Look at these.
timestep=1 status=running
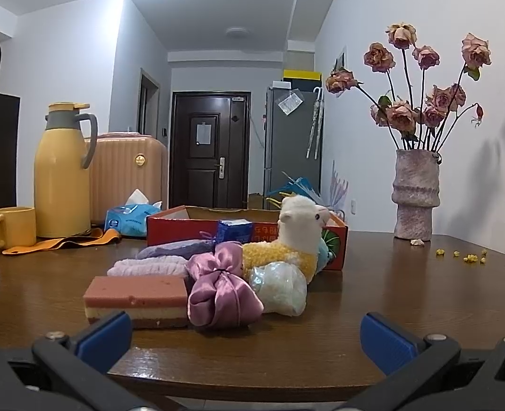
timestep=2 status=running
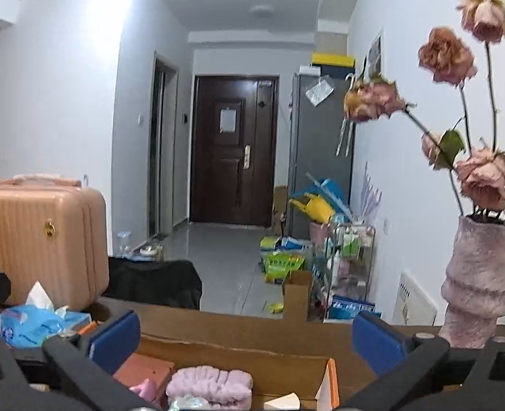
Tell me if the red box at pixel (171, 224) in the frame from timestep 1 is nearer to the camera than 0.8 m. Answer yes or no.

Yes.

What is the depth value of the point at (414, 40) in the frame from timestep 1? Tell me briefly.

Depth: 0.75 m.

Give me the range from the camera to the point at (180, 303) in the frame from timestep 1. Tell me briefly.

Approximately 0.31 m.

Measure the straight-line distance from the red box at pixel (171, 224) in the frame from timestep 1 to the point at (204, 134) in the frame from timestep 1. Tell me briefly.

Looks like 4.75 m.

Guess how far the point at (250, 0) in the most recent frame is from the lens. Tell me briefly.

That's 3.34 m.

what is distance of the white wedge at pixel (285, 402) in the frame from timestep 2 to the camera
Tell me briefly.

Close to 0.37 m.

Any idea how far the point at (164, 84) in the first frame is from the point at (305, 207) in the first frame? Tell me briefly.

The distance is about 4.81 m.

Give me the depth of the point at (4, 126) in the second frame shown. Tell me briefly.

2.75 m from the camera.

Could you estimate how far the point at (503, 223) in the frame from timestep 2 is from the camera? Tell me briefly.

0.44 m from the camera.

